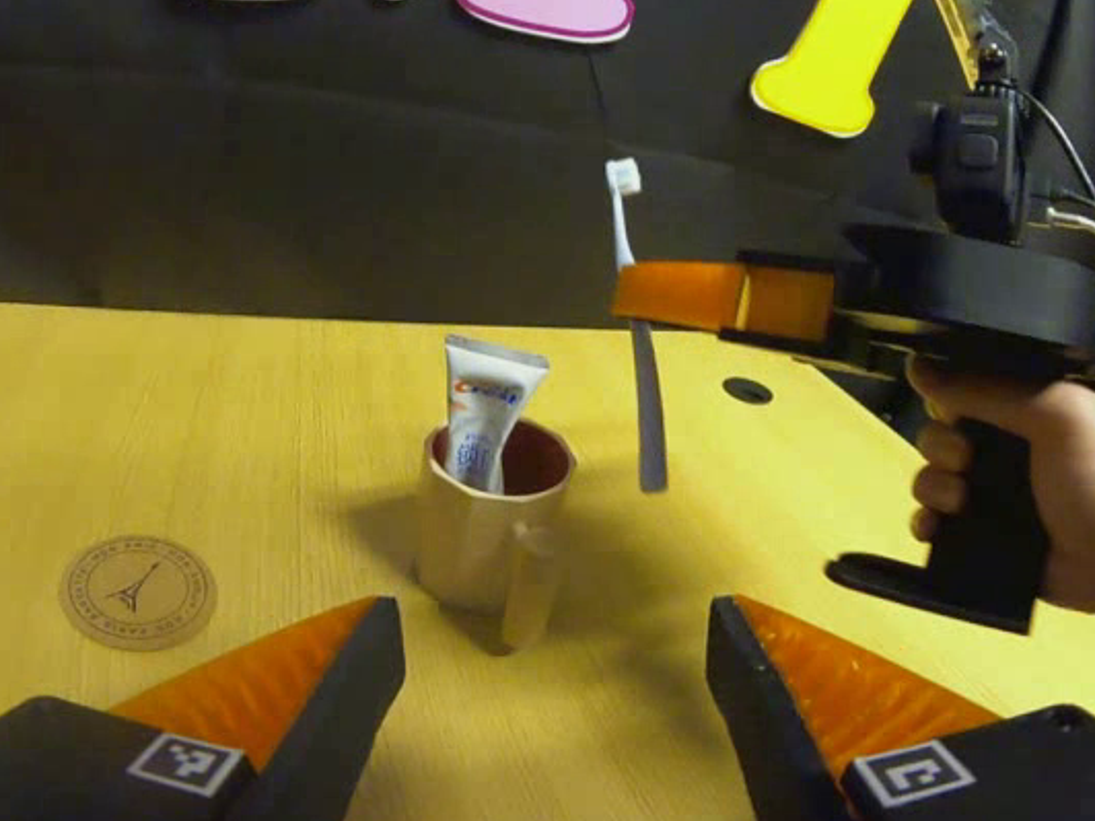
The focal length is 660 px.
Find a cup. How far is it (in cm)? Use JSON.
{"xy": [482, 523], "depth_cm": 29.6}
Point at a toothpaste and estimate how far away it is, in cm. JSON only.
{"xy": [501, 373], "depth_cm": 29.2}
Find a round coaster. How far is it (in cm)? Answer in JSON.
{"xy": [134, 589], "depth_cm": 26.4}
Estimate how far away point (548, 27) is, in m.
0.475
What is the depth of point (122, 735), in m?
0.064
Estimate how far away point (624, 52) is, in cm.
50.7
